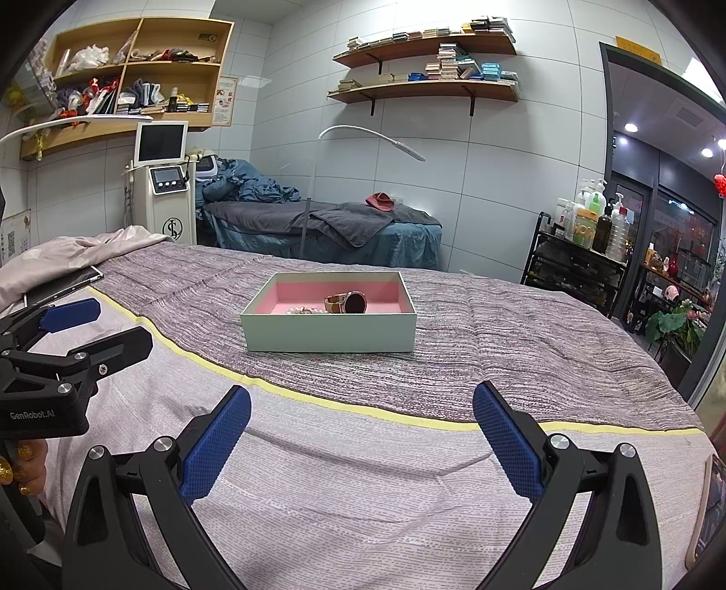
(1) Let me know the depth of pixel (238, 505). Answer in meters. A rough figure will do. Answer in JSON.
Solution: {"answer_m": 0.13}
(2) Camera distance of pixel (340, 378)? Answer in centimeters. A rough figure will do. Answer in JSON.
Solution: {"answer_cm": 28}
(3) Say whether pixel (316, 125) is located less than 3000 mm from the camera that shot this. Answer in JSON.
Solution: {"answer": true}
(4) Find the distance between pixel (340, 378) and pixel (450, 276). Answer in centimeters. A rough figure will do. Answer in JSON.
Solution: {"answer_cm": 37}
